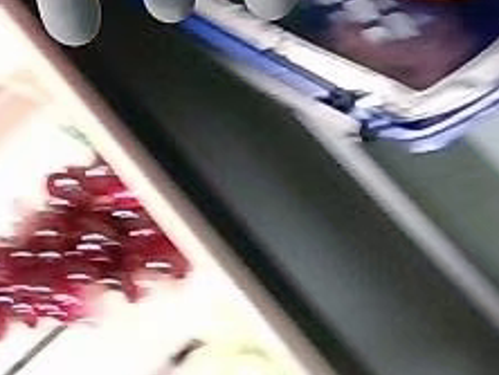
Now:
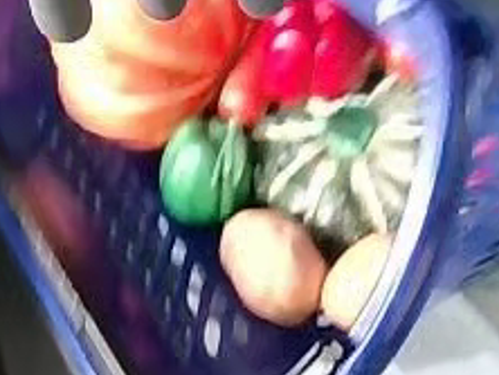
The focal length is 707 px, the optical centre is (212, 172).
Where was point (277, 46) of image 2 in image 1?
out of view
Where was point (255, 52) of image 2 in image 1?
out of view
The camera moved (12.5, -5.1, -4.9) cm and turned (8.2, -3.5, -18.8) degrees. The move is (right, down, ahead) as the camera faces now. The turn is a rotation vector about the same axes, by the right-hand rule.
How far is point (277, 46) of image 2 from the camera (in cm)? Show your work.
In image 1: out of view, so can't triangulate
Depth by eye ≈ 47.1 cm
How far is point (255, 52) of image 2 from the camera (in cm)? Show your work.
In image 1: out of view, so can't triangulate
Depth by eye ≈ 49.7 cm
